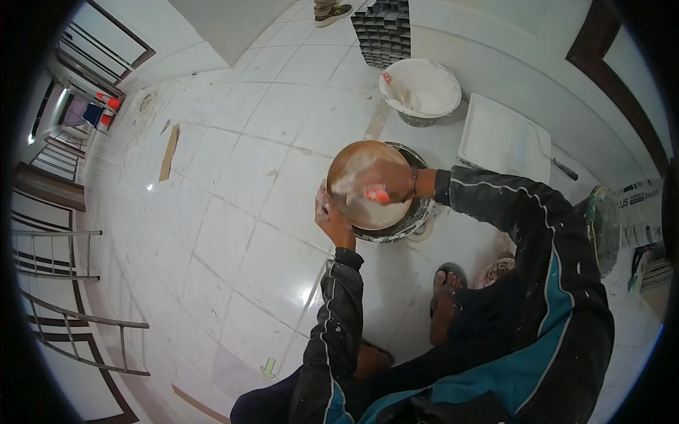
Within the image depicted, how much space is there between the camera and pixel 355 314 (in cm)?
39.2

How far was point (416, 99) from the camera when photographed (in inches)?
26.42

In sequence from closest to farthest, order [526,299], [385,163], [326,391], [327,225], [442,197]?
[526,299], [326,391], [442,197], [385,163], [327,225]

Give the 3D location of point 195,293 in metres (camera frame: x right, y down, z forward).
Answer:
(-0.677, 0.359, 0.754)

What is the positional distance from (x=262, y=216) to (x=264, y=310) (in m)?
0.348

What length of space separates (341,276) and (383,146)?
322mm

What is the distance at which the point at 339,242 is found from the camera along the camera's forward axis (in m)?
0.449

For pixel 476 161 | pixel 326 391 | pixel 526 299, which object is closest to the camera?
pixel 526 299

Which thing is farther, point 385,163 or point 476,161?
point 476,161

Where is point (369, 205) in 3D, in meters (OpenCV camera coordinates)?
(0.056, -0.020, 0.527)

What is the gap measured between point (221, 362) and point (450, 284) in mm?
974

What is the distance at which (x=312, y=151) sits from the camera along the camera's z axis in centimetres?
75.6

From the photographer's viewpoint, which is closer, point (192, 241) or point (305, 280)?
point (305, 280)

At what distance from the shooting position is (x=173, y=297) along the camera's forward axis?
780 mm

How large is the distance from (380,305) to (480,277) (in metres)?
0.327

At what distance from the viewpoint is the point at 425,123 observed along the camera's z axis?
63.6 cm

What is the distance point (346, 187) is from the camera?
0.415m

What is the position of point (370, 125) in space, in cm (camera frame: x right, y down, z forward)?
(8.3, -31.3, 72.9)

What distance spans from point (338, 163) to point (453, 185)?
0.264 meters

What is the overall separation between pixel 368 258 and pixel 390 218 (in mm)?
206

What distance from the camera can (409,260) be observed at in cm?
64.0

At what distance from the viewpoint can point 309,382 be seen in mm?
278
